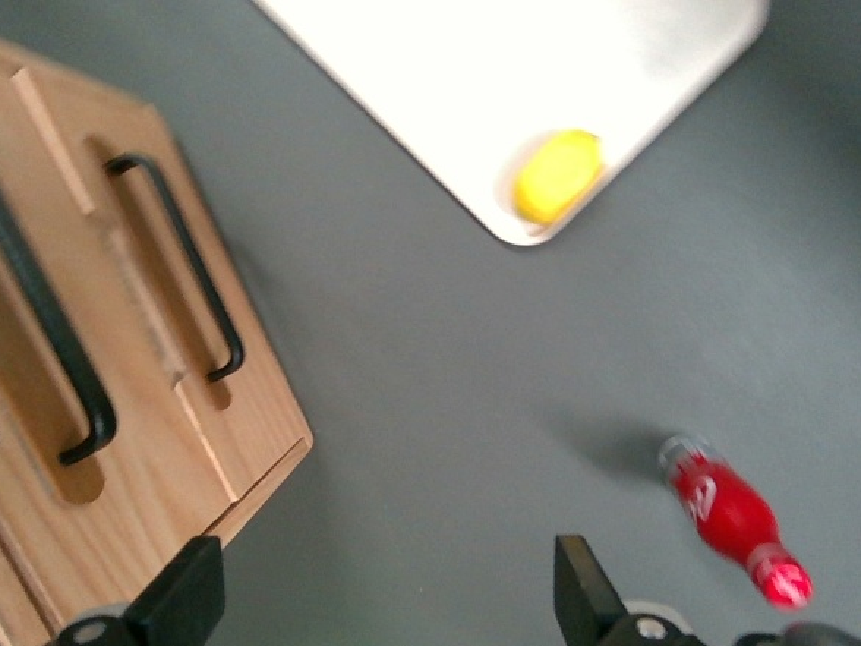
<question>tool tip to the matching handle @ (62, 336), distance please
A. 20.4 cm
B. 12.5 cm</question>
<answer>A.</answer>
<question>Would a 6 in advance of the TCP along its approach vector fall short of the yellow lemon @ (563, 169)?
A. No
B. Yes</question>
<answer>B.</answer>
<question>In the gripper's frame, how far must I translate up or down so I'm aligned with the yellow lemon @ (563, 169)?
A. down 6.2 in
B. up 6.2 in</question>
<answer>B.</answer>
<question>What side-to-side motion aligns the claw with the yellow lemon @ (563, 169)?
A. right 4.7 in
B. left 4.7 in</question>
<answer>A.</answer>
